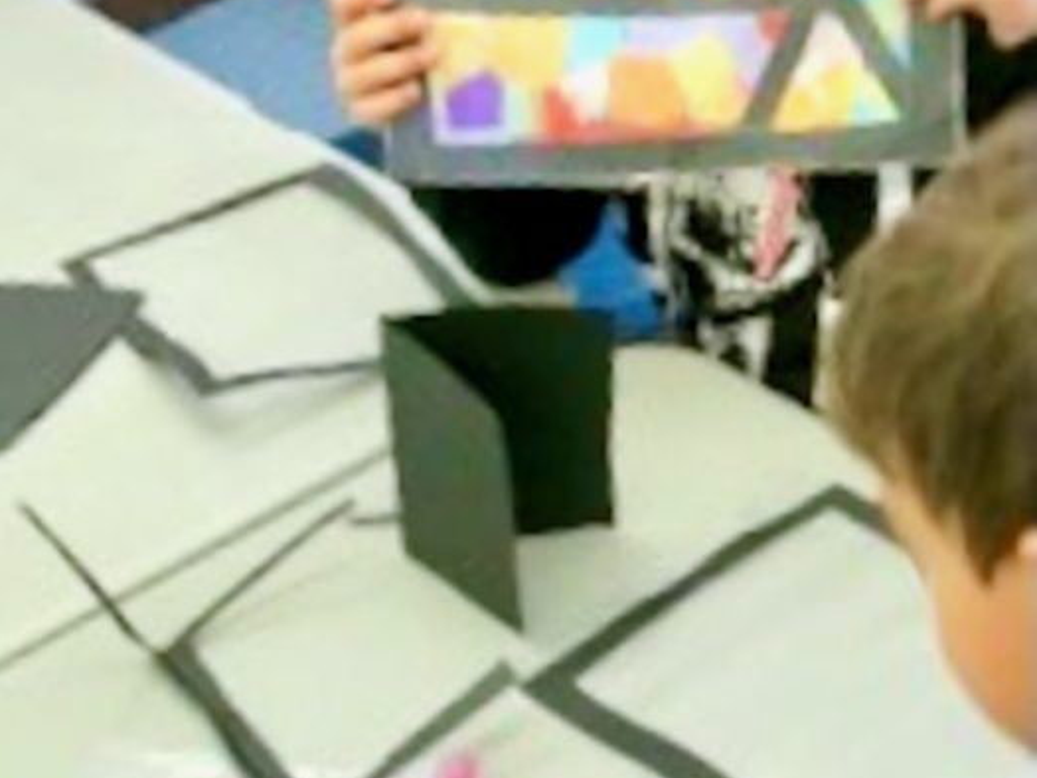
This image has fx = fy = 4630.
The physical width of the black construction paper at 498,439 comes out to 0.14 m.
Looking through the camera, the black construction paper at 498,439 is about 2.10 m away.
